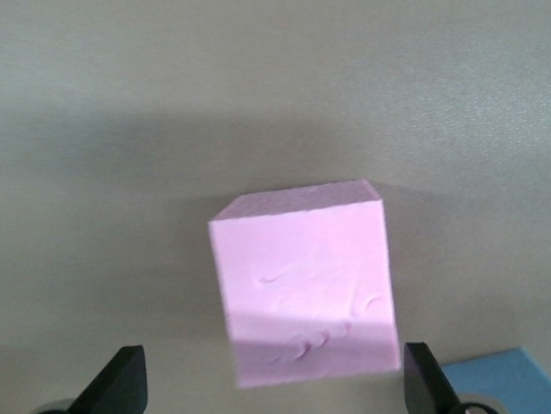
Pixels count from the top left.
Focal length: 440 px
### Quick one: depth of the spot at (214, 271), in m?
0.218 metres

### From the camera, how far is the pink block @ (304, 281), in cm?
15.5 centimetres

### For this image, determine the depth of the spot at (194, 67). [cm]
20.2 centimetres

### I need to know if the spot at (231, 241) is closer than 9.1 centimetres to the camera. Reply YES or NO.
NO

